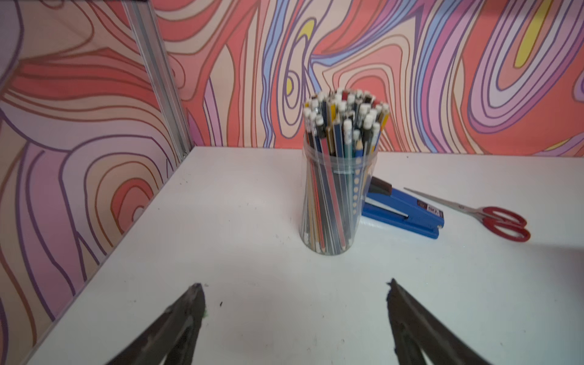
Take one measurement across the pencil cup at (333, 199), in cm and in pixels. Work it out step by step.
Real size ≈ 7.3 cm
Edges: (304, 195), (363, 205)
Apparent size = sqrt((363 - 304)^2 + (205 - 195)^2) = 60 px
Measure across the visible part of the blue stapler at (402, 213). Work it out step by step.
Real size ≈ 5.0 cm
Edges: (398, 227), (409, 195)
Apparent size = sqrt((409 - 398)^2 + (227 - 195)^2) = 34 px
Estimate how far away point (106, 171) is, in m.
0.33
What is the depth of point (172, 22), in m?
0.40
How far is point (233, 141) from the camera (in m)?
0.54
